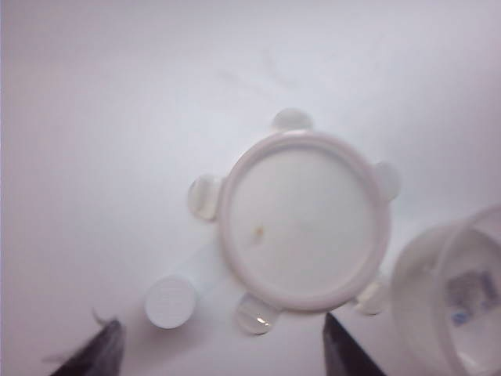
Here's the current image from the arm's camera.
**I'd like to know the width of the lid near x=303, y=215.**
158 mm

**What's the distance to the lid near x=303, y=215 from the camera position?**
320 mm

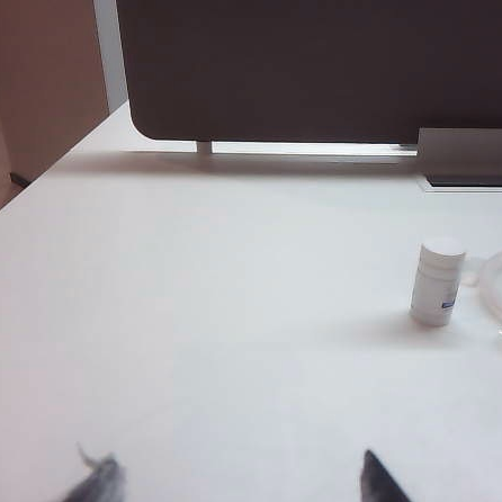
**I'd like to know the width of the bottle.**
31 mm

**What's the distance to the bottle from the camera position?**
372 mm

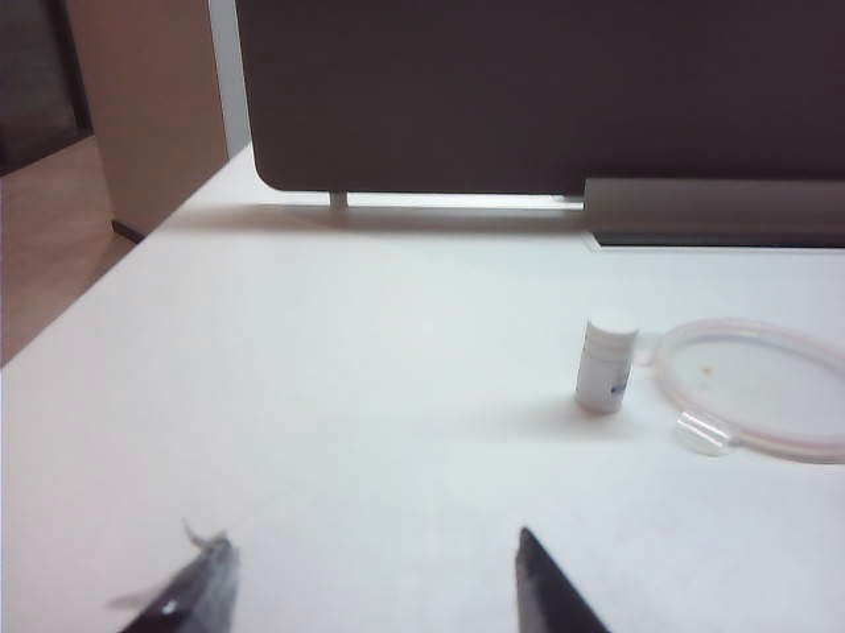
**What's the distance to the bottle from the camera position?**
384 mm

